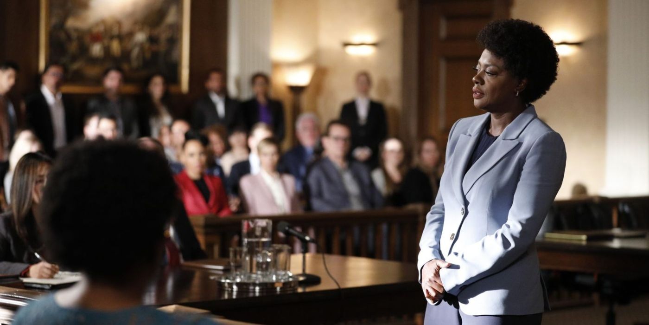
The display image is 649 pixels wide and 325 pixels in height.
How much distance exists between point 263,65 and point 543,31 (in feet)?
26.6

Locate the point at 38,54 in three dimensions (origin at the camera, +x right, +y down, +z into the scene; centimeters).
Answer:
(-275, -104, 869)

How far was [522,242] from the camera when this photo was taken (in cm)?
221

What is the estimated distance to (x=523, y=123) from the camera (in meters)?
2.30

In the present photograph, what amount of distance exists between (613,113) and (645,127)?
387 mm

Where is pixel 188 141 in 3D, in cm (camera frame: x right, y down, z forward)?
(-84, -13, 557)

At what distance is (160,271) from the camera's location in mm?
3596

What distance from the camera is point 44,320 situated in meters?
1.21

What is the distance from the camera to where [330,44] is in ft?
37.6

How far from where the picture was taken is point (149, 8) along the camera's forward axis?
9.52 metres

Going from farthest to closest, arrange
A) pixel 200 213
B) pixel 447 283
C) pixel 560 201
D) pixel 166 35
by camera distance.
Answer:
1. pixel 166 35
2. pixel 560 201
3. pixel 200 213
4. pixel 447 283

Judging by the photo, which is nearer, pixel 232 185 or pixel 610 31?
pixel 232 185

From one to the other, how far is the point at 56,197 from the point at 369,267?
272cm

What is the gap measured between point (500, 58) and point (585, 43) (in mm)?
7647

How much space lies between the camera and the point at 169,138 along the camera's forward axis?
8.06 metres

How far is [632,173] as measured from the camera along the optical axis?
901 centimetres

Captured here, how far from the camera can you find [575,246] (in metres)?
4.87

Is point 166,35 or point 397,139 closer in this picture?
point 397,139

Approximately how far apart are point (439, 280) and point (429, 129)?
8626mm

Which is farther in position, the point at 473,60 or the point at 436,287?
the point at 473,60

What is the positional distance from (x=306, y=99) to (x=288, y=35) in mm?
821

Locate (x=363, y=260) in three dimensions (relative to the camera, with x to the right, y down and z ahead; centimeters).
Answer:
(17, 44, 407)

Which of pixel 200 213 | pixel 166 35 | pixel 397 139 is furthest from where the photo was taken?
pixel 166 35
